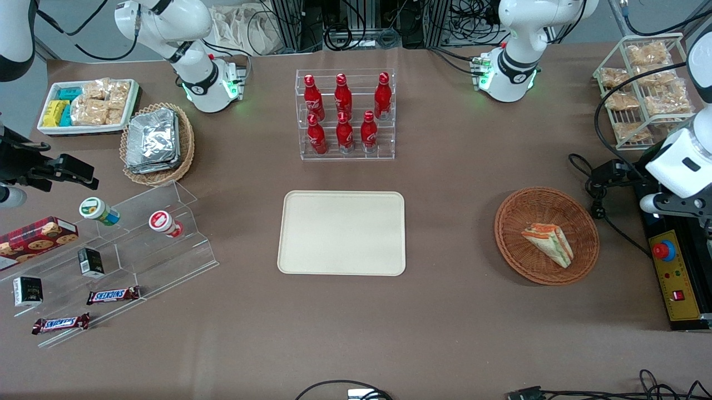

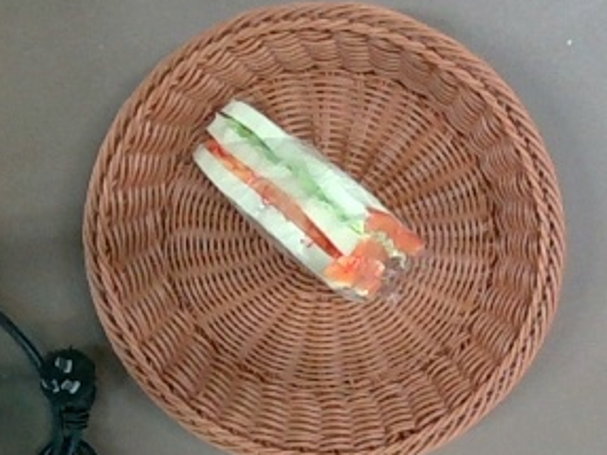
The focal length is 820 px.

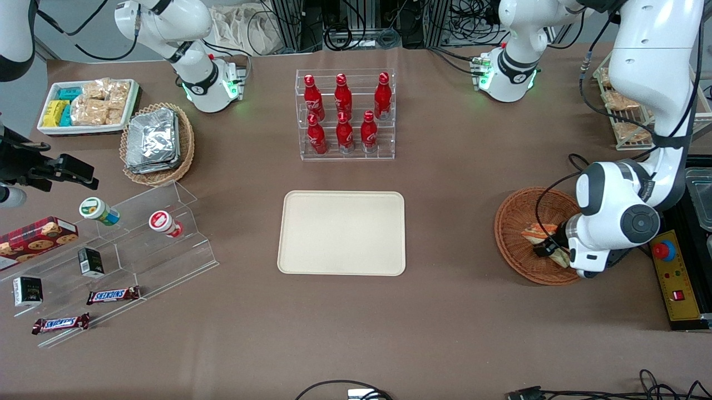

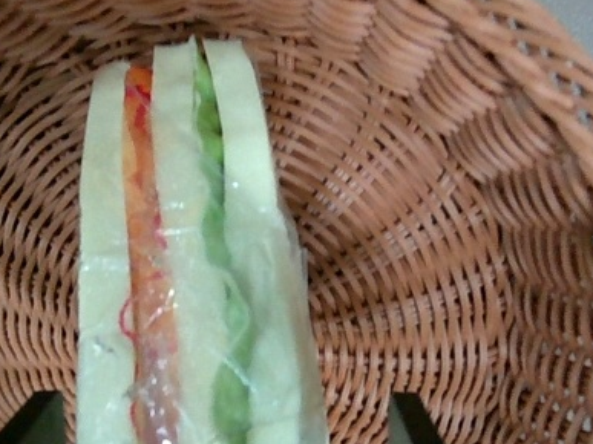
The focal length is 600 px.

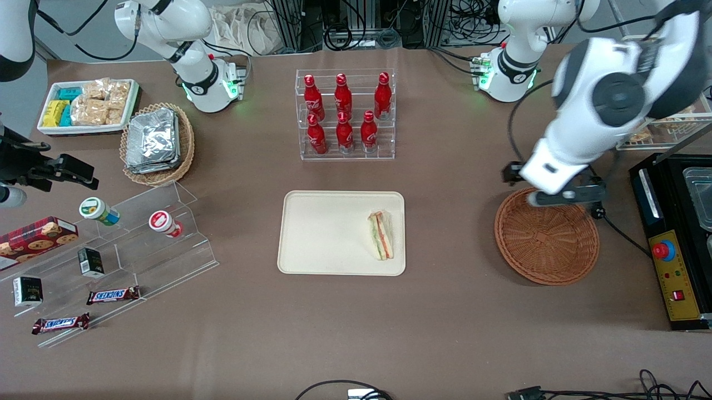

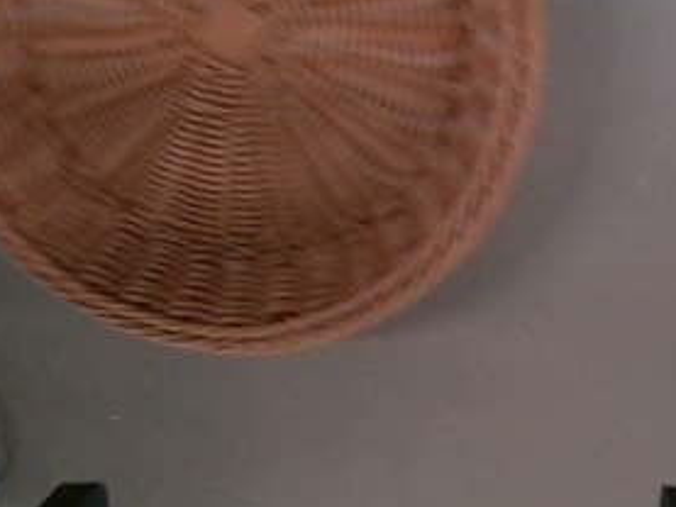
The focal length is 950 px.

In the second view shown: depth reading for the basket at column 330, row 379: 56.1 cm
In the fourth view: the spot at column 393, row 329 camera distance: 20.8 cm
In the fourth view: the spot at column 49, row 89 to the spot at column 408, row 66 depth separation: 2.9 cm
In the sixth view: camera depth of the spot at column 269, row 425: 53.7 cm
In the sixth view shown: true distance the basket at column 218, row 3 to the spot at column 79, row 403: 24.6 cm
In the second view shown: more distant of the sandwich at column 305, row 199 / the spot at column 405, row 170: The spot at column 405, row 170
